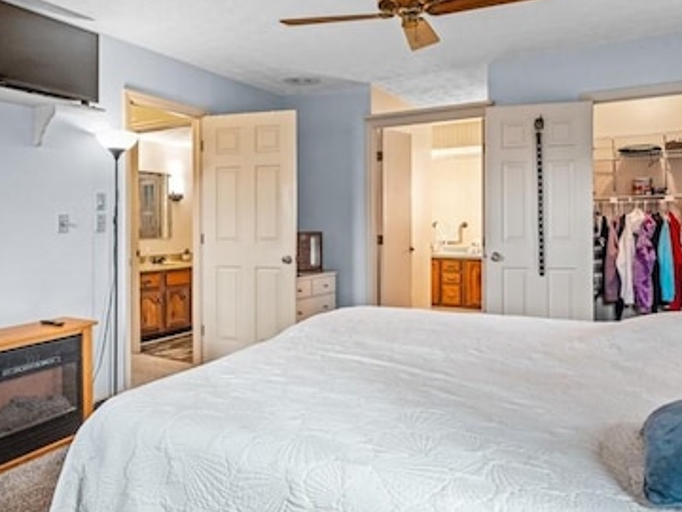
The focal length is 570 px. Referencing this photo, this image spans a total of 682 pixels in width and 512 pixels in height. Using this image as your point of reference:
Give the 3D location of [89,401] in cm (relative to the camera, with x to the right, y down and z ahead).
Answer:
(-145, 83, 319)

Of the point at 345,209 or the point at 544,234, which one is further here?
the point at 345,209

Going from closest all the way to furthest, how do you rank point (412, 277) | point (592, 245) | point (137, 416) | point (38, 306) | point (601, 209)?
point (137, 416) < point (38, 306) < point (592, 245) < point (601, 209) < point (412, 277)

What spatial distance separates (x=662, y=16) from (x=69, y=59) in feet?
11.8

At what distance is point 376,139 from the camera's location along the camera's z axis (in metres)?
5.36

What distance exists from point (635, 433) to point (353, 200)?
4152 millimetres

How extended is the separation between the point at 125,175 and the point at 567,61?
10.8 feet

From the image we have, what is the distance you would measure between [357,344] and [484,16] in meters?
2.35

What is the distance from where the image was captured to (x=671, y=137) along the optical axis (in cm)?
530

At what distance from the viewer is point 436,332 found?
2.45 m

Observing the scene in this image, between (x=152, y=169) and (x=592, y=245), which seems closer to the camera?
(x=592, y=245)

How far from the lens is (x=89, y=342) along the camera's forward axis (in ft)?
10.4

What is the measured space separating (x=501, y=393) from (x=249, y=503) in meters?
0.81

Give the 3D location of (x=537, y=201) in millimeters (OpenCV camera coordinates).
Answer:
(1393, -403, 4381)

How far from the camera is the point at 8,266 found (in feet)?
9.93

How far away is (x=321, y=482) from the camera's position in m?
1.24

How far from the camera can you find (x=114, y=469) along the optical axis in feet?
4.84

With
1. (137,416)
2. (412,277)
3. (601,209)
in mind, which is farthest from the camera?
(412,277)

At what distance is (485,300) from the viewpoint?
4499mm

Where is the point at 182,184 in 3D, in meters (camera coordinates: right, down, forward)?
(-1.83, -0.82, 6.40)

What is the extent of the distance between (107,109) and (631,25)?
3.42 m

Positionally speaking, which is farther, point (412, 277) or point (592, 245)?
point (412, 277)

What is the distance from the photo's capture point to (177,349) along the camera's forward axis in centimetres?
532
